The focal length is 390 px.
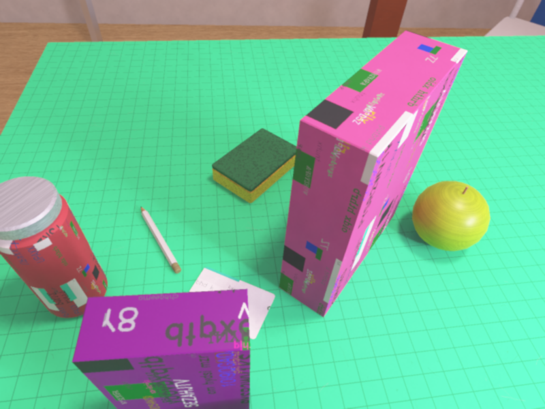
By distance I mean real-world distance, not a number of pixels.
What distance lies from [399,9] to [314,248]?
1.83 meters

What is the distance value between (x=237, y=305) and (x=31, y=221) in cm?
17.7

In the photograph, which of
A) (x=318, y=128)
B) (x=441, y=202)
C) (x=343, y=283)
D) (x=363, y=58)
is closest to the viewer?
(x=318, y=128)

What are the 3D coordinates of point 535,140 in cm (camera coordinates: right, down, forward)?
(42.2, -10.2, 62.0)

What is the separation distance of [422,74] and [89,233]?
39.4 cm

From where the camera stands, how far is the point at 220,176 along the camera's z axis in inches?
19.98

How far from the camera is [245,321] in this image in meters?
0.22

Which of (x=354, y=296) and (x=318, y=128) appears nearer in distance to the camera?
(x=318, y=128)

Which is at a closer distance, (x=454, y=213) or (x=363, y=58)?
(x=454, y=213)

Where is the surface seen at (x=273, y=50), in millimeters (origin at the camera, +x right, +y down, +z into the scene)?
(2, -306, 771)

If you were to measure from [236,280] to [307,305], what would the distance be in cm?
8.2

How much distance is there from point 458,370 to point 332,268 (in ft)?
0.56

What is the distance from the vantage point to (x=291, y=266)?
37.8cm

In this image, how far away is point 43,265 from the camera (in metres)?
0.32

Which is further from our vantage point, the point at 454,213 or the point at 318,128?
the point at 454,213

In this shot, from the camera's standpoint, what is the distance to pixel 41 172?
0.52 metres

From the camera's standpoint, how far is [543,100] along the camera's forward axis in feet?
2.30

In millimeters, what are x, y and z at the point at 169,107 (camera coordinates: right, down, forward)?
(-168, -158, 631)

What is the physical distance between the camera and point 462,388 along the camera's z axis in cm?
36.3

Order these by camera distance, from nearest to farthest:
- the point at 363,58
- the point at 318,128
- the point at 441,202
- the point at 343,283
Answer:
1. the point at 318,128
2. the point at 343,283
3. the point at 441,202
4. the point at 363,58

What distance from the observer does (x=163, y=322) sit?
214mm

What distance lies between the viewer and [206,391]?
0.26 metres

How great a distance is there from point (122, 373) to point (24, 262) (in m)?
0.15
